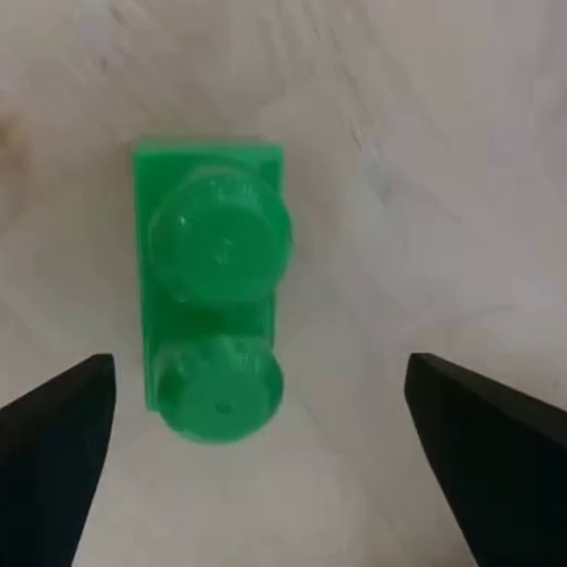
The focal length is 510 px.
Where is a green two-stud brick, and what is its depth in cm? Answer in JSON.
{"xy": [210, 284], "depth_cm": 9.4}
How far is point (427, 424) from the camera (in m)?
0.097
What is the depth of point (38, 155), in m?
0.117
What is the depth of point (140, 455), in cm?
15.3
